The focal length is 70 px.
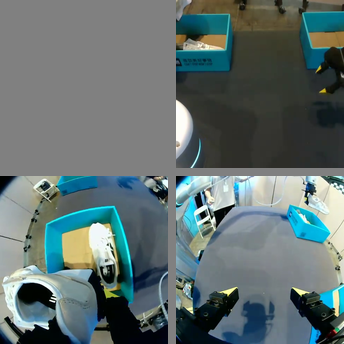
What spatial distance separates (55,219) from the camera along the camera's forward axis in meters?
0.269

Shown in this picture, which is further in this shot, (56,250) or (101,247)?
(56,250)

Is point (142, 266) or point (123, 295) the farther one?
point (142, 266)

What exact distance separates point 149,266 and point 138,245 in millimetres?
136

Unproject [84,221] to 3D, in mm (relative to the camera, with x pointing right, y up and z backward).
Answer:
(-3, 183, -318)

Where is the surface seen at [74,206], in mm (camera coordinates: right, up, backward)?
(-80, 364, -411)

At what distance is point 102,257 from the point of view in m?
0.251

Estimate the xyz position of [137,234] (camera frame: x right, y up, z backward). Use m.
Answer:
(0.289, 0.148, -0.314)

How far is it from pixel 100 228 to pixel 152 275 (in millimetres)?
394

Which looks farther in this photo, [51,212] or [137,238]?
[51,212]

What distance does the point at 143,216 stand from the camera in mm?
301

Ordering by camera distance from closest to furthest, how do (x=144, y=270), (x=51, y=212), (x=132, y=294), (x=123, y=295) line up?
(x=132, y=294)
(x=123, y=295)
(x=144, y=270)
(x=51, y=212)

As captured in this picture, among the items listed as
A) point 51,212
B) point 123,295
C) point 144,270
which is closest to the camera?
point 123,295

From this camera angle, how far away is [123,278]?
28.0 cm

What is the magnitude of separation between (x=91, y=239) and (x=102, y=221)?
0.127m

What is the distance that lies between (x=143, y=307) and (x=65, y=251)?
59.3 cm

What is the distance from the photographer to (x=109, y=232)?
282mm

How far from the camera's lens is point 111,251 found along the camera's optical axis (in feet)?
0.862

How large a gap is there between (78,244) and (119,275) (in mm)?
259

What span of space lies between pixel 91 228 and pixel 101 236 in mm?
69

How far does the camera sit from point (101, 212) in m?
0.255

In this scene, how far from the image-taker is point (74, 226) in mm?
351

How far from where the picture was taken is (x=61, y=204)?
44.1 centimetres
